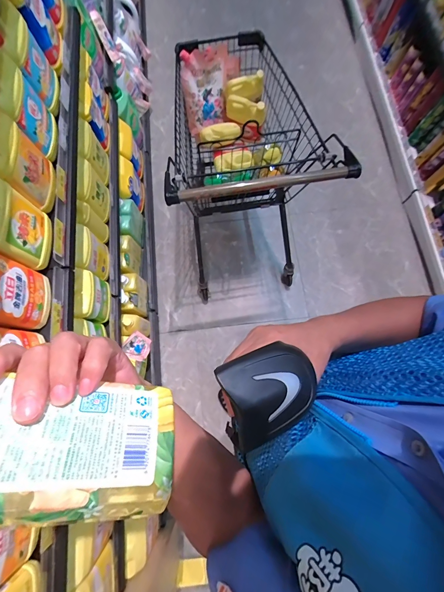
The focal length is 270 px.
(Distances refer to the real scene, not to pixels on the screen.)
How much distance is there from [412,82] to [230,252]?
1207 millimetres

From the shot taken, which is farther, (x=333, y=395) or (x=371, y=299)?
(x=371, y=299)

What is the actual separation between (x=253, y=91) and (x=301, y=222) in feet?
2.123

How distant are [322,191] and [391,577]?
1.485 metres

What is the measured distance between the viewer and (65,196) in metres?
0.709

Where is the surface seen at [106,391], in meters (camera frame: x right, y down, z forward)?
(-0.094, 0.077, 0.222)

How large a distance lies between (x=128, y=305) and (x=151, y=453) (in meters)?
0.915

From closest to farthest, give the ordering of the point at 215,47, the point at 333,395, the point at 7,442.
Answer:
the point at 7,442
the point at 333,395
the point at 215,47

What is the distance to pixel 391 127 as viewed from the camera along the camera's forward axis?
144.3 centimetres

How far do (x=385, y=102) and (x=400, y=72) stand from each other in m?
0.135

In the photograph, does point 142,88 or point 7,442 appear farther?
point 142,88

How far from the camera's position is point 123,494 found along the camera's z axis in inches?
7.44

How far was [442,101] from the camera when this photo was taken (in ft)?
3.759

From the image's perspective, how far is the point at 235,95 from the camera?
96.0 cm

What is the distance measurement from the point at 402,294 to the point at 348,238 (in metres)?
0.380

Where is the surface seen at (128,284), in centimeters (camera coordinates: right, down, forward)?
(-37.0, -4.7, 108.2)

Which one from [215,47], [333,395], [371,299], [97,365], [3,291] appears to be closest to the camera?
[97,365]

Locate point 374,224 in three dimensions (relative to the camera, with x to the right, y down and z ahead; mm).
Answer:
(813, -381, 1463)

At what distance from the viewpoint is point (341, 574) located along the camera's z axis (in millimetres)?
184

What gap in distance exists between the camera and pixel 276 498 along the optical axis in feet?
0.858

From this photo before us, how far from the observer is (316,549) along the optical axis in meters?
0.206

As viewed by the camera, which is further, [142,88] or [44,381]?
[142,88]

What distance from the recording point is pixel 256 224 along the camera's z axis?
4.845 feet
